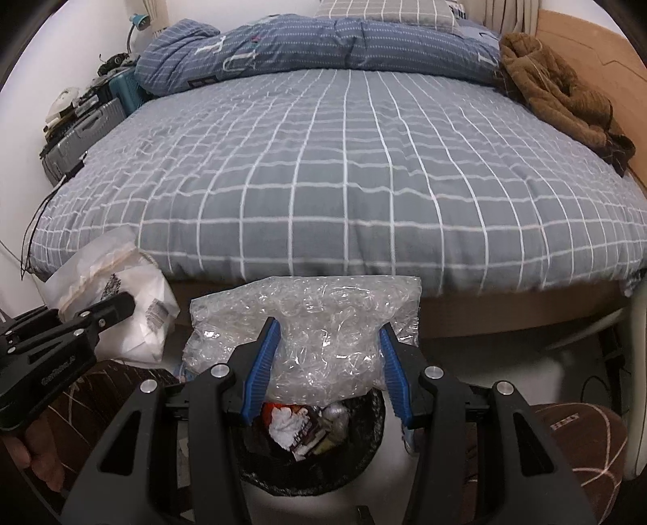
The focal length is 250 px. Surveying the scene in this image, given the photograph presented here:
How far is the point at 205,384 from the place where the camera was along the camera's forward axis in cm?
6.5

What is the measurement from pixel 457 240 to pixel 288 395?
19.8 cm

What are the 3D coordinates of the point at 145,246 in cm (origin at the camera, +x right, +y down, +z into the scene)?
(-21.5, -2.0, 23.4)

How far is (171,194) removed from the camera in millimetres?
246

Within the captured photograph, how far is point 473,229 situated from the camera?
0.214 meters

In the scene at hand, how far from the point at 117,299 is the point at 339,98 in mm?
501

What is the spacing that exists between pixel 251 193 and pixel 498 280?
0.268 m

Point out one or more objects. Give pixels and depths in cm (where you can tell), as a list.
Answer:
- brown garment (566, 93)
- grey checked cover (344, 182): 23.3 cm
- blue quilt (303, 45)
- black mesh trash bin (311, 465)

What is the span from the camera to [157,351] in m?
0.138

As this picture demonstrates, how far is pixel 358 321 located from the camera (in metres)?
0.115

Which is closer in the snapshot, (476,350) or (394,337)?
(394,337)

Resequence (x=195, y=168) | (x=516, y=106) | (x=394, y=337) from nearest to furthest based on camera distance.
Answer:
1. (x=394, y=337)
2. (x=195, y=168)
3. (x=516, y=106)

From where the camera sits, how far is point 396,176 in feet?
0.793

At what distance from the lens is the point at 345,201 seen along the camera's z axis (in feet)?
0.738

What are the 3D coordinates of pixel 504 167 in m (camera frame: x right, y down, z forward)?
(0.244, -0.133, 0.265)

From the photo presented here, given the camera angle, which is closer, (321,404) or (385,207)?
(321,404)

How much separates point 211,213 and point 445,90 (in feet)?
2.366

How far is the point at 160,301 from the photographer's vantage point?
0.512 ft
